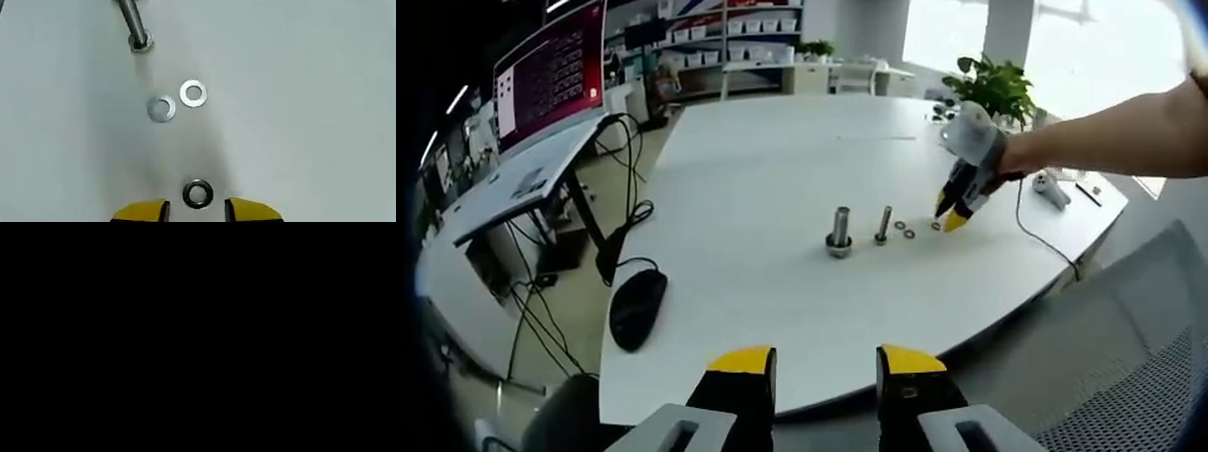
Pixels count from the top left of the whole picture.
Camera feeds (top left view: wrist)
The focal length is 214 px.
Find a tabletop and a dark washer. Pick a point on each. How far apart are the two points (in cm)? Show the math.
Tabletop: at (337, 66), depth ≈ 15.0 cm
Dark washer: at (198, 194), depth ≈ 12.5 cm
Difference across the image ≈ 15.2 cm
Depth difference = 15.0 − 12.5 = 2.5 cm
Distance = √(difference across the image² + depth difference²) = √(15.2² + 2.5²) = 15.4 cm
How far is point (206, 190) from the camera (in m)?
0.13
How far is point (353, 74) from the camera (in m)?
0.15
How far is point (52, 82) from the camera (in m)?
0.15
